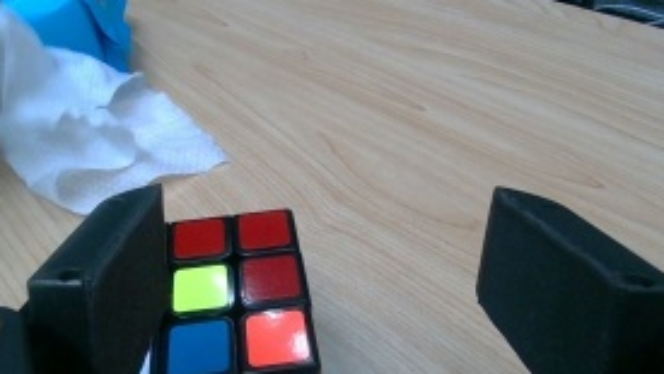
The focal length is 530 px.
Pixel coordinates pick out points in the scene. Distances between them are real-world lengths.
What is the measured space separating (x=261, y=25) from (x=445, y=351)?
29.2 cm

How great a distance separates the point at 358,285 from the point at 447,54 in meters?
0.21

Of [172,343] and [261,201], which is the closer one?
[172,343]

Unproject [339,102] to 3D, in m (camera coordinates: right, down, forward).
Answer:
(0.003, -0.049, 0.311)

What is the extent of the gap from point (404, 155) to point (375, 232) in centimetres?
5.8

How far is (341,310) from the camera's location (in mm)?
199

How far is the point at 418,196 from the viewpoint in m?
0.25

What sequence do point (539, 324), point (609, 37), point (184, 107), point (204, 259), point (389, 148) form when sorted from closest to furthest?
point (539, 324)
point (204, 259)
point (389, 148)
point (184, 107)
point (609, 37)

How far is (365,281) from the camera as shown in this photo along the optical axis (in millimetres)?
210

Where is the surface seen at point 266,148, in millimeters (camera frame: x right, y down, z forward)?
(-35, -20, 276)

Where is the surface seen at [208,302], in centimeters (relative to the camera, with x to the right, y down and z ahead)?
(-3.0, 2.8, 12.5)

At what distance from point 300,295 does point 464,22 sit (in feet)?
1.05

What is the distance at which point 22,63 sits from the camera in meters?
0.23

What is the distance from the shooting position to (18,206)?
9.43 inches

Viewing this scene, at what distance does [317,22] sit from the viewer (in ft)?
1.31

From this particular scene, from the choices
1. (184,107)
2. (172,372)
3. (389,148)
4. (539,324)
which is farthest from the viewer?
(184,107)

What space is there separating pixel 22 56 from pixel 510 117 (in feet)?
0.82

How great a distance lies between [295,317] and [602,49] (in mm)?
323

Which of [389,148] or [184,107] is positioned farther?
[184,107]

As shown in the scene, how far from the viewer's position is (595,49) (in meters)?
0.36

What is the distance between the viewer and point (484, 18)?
1.316 feet

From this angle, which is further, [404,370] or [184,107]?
[184,107]

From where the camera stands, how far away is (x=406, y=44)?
36.8 cm
